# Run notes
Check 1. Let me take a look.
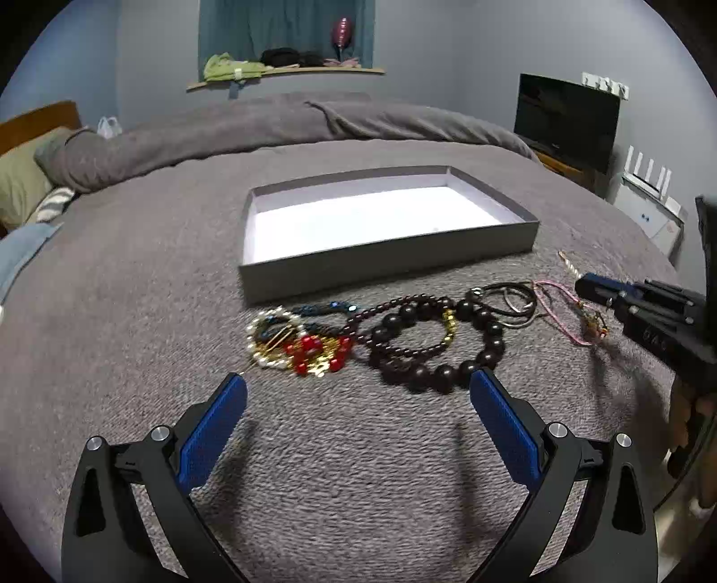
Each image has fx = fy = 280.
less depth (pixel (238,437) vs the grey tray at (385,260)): pixel (238,437)
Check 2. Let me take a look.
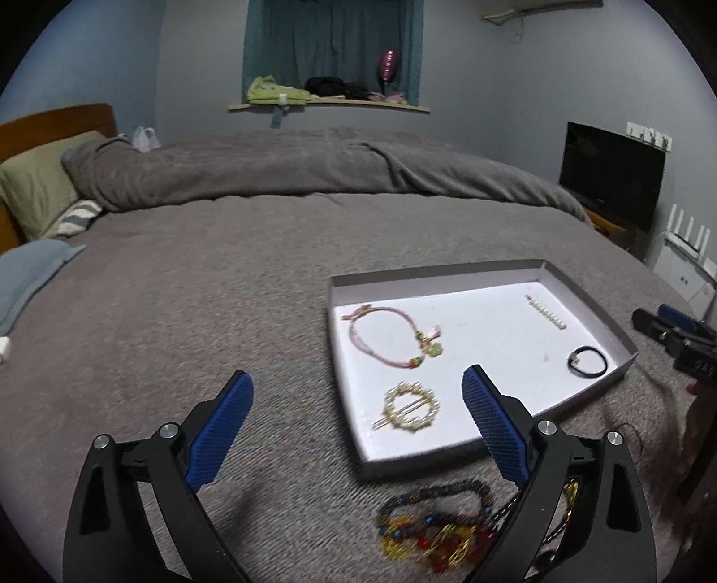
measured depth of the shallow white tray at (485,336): 24.9 cm
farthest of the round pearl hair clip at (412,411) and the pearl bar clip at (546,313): the pearl bar clip
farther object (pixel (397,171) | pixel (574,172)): pixel (574,172)
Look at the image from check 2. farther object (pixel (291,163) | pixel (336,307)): pixel (291,163)
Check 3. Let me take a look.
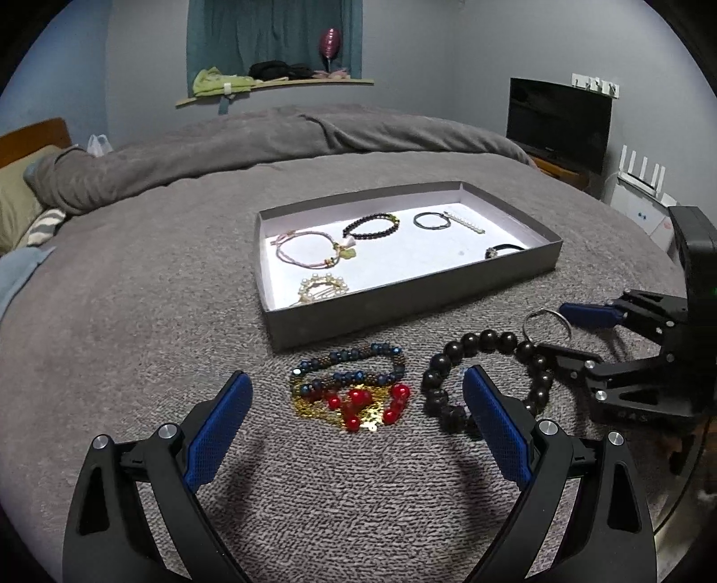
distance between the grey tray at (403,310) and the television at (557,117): 164.1 cm
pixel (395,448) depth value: 12.3 cm
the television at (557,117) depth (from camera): 97.2 cm
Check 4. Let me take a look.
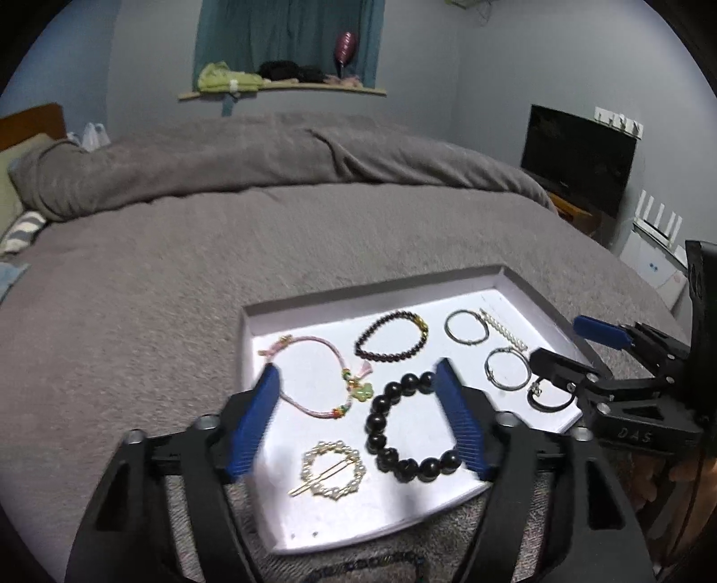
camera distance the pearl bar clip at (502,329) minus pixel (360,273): -7.1 cm
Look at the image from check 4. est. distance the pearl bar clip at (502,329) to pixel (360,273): 17.3 cm
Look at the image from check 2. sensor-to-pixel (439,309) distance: 28.3 cm
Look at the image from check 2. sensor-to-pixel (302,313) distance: 28.0 cm
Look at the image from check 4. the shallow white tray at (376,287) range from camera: 25.5 cm
